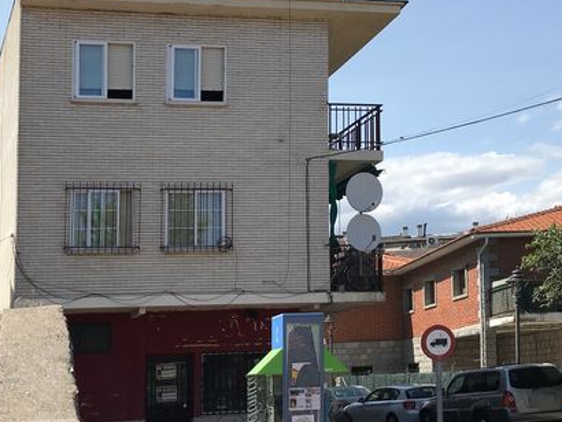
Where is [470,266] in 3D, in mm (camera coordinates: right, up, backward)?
(6436, -1888, -33880)

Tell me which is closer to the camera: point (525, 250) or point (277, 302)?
point (277, 302)

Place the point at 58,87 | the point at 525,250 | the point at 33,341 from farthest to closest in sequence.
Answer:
the point at 525,250, the point at 58,87, the point at 33,341

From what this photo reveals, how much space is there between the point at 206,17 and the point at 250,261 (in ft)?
15.6

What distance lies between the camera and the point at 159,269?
17854 mm

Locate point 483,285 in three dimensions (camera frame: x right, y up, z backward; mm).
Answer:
(6488, -2407, -32119)

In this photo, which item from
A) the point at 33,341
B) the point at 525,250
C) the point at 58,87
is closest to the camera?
the point at 33,341

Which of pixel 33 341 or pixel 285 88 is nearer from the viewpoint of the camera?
pixel 33 341

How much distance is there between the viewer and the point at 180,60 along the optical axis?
1837cm

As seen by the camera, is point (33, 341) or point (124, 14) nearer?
point (33, 341)

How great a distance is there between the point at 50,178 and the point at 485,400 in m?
12.3

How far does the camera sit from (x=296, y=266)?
60.5ft

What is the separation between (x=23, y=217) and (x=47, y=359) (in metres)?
7.48

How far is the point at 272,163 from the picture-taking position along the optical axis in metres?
18.5

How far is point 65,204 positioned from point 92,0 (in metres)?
3.83

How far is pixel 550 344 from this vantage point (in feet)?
107

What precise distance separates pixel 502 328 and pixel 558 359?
238cm

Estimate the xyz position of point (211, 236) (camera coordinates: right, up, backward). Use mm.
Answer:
(-1304, -477, -18145)

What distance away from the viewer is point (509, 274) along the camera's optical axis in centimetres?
3202

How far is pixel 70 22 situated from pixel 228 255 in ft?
17.3

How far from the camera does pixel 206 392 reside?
18.7 metres

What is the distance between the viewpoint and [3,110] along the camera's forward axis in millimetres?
20501

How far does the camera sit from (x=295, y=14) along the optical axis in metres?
18.8
